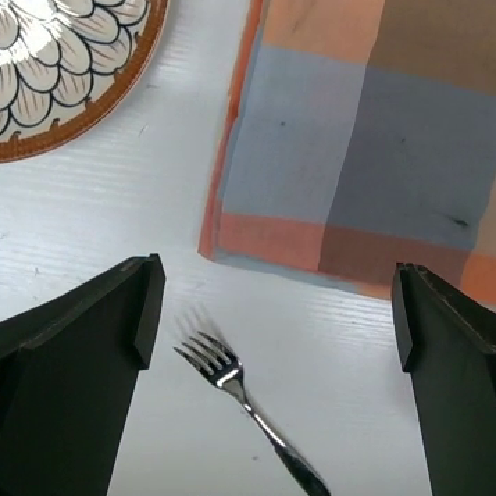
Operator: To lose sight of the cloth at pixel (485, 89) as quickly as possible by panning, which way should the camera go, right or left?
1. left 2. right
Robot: 1.
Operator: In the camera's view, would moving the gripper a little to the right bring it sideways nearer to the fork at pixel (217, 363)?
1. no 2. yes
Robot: 1.
